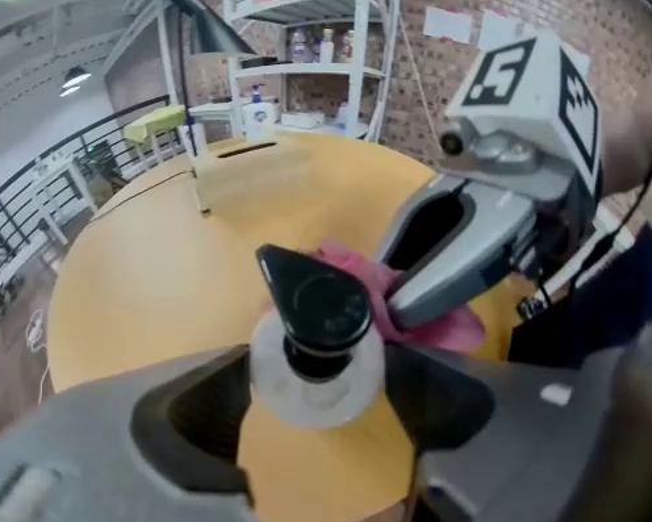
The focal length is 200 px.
**Question:** I want to know how far the surface at <132, 312> is from the camera.
A) 1.6 in
B) 3.6 in
C) 7.9 in
**Answer:** C

**Question:** please estimate depth for the cloth located at <439, 325>
A) 8.7 in
B) 2.5 in
C) 4.7 in
D) 1.4 in
**Answer:** C

**Question:** How much depth separates the surface at <397, 393> from the surface at <387, 205>?
A) 11.0 in
B) 16.9 in
**Answer:** A

**Question:** Estimate the distance between the camera and the surface at <419, 381>.
A) 1.9 in
B) 3.5 in
C) 12.3 in
D) 6.5 in
**Answer:** B

